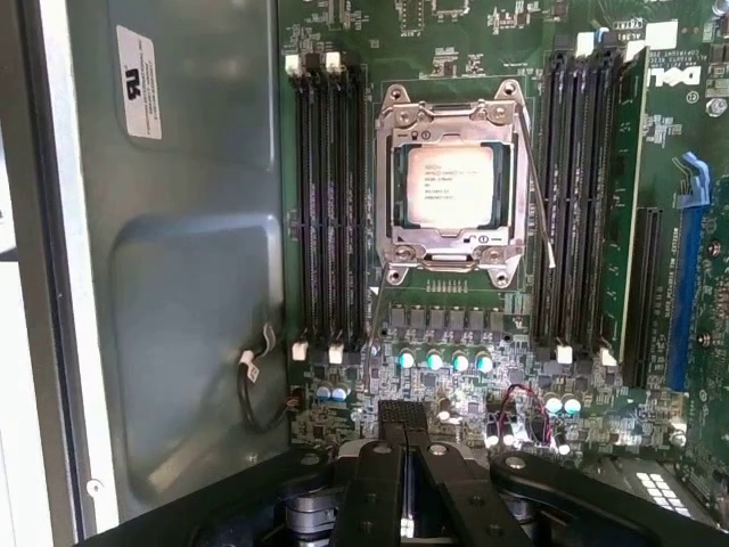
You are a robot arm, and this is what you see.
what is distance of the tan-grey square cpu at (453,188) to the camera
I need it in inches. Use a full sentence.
The range from the camera to the tan-grey square cpu at (453,188) is 8.8 inches.

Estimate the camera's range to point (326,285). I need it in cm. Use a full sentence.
Along the camera's viewing axis, point (326,285) is 24.9 centimetres out.

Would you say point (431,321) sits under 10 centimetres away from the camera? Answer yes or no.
no

